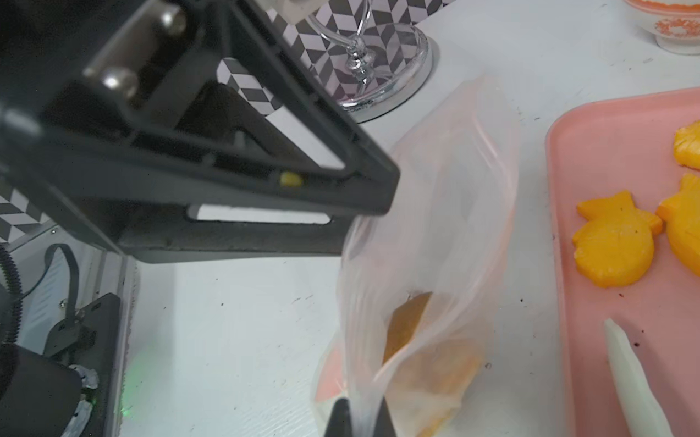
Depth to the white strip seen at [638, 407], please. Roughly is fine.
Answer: 16 cm
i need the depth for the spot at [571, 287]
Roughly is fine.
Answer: 20 cm
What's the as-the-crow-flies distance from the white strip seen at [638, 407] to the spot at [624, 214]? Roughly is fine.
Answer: 9 cm
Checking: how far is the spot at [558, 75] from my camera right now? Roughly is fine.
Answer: 31 cm
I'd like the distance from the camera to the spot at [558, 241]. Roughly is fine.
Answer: 22 cm
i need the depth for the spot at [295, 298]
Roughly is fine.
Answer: 26 cm
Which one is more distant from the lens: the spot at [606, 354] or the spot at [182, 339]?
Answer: The spot at [182, 339]
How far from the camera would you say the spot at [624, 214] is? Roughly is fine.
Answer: 21 cm
